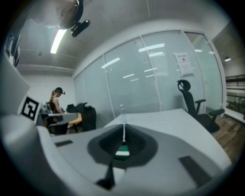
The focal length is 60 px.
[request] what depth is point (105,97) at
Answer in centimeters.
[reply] ~151.6 cm
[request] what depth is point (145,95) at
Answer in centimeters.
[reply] ~109.5 cm
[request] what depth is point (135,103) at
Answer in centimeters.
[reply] ~119.9 cm
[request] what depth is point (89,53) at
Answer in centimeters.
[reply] ~170.0 cm
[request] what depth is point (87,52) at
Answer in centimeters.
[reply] ~175.9 cm
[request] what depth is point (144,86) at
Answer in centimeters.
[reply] ~108.2 cm
